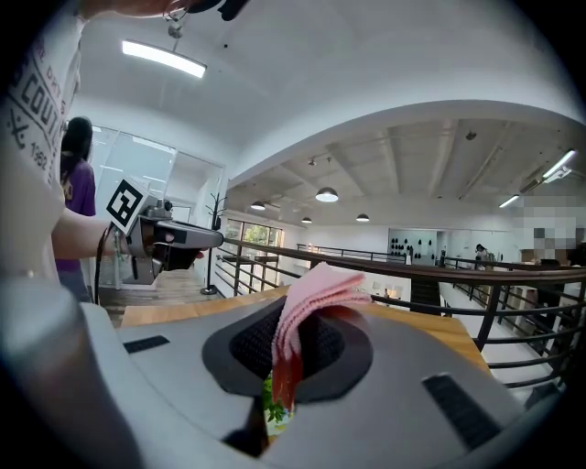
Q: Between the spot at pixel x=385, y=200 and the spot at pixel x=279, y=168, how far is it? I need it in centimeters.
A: 437.4
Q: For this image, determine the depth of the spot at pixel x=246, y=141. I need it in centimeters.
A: 242.5
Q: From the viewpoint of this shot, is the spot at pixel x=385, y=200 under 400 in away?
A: yep
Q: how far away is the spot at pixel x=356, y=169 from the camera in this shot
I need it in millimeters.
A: 3918
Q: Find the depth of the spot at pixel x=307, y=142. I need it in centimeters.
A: 132.7
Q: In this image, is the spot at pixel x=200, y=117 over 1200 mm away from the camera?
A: yep
